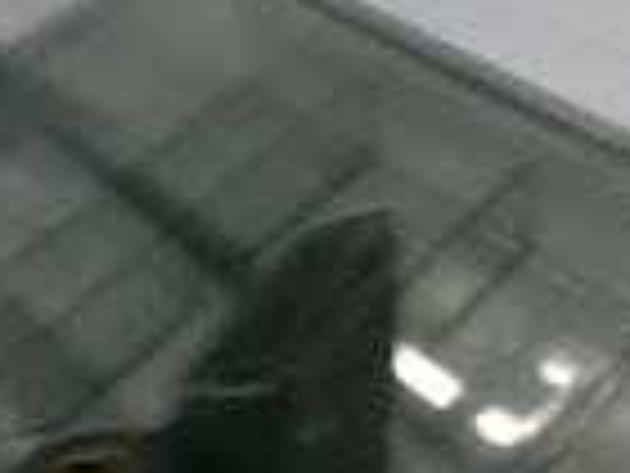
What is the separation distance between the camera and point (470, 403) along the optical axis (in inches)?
8.23

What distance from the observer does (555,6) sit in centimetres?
29.1

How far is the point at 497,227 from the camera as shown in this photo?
23.3 centimetres

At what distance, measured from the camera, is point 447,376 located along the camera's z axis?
0.705 ft

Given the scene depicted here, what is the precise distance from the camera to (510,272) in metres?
0.225

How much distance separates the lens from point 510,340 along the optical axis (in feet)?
0.704

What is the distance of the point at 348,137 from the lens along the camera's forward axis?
0.868 feet
